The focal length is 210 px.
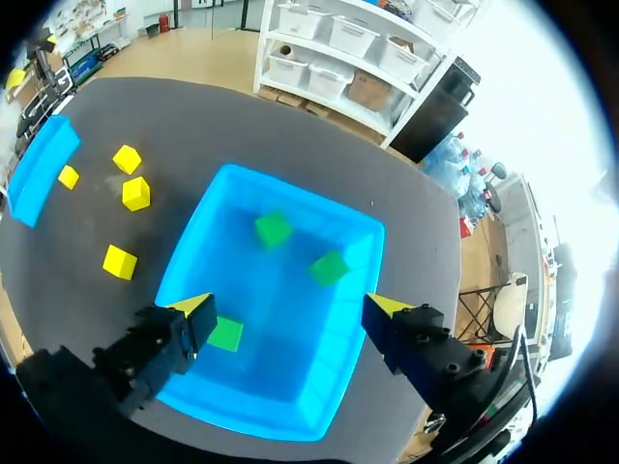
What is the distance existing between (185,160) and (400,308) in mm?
299

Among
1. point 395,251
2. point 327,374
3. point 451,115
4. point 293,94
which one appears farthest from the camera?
point 293,94

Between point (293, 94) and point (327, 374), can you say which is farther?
point (293, 94)

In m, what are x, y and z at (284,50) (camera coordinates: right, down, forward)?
(-0.077, -1.089, 0.920)

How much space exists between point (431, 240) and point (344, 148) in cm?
21.4

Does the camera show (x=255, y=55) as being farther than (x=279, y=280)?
Yes

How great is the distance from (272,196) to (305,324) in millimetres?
139

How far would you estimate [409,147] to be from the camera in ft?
4.400

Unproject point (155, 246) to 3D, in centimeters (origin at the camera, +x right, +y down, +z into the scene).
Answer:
(-17.1, 2.4, 20.4)

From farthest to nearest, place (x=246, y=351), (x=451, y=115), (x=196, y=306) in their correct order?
(x=451, y=115)
(x=246, y=351)
(x=196, y=306)

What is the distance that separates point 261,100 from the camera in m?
0.324

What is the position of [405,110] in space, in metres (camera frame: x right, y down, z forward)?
(0.735, -0.782, 1.082)

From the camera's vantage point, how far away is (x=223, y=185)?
0.185 m

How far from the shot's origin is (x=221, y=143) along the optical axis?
0.272 m

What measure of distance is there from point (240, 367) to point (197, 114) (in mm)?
379

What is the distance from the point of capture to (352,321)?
162 mm

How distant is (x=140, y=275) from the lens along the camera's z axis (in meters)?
0.187

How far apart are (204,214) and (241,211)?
0.069 m

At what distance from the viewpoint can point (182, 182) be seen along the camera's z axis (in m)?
0.239

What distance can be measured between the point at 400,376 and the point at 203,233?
0.314m

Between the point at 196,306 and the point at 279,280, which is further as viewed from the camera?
the point at 279,280

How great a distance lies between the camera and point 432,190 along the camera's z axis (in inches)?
13.18

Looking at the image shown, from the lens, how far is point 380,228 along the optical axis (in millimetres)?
188
